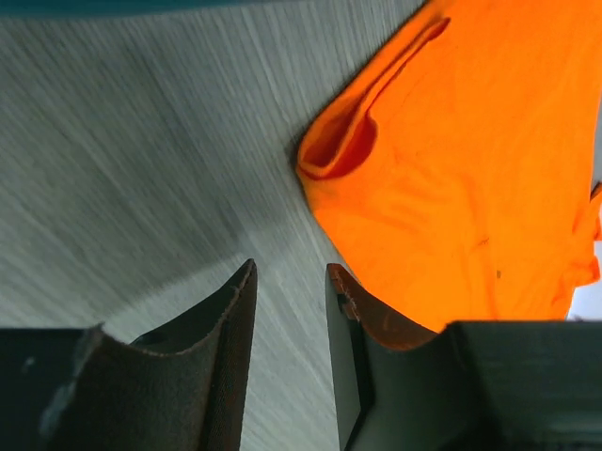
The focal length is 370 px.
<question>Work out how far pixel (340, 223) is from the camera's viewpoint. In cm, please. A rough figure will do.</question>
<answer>19 cm</answer>
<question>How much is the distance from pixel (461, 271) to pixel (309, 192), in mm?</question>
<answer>196 mm</answer>
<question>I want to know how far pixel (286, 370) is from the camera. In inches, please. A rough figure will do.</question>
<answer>8 in</answer>
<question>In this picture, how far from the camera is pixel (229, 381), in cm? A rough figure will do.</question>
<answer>8 cm</answer>
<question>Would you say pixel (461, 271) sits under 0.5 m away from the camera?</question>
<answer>yes</answer>
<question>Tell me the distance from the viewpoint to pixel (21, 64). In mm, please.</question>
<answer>93 mm</answer>
